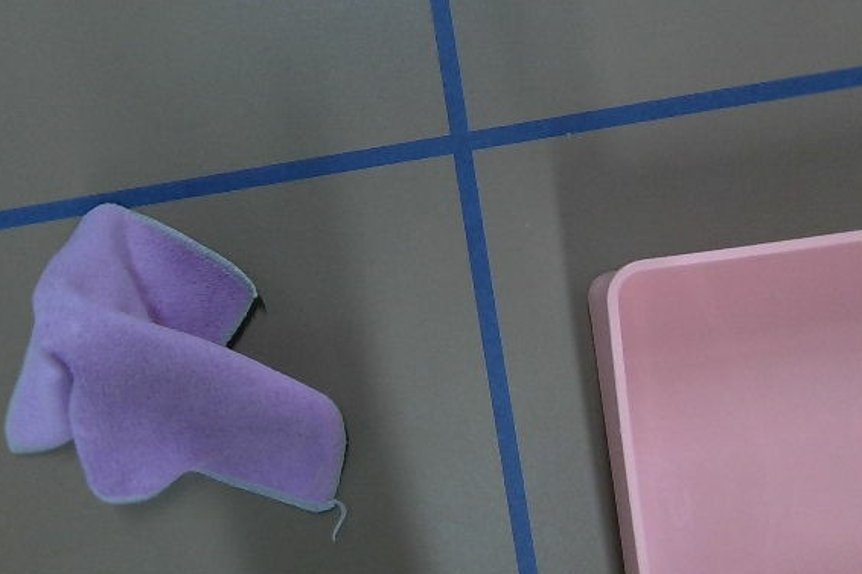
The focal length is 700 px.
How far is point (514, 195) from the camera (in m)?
0.373
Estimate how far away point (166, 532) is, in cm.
38.7
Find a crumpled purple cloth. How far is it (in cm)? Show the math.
Pixel: (153, 384)
Edge pixels: (31, 335), (333, 403)
Size in pixels = sqrt((333 - 31)**2 + (403 - 335)**2) = 310 px
Physical size ~ 14.5 cm
Depth = focal length * physical size / size in pixels = 700 * 14.5 / 310 = 32.7 cm
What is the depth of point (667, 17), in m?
0.368
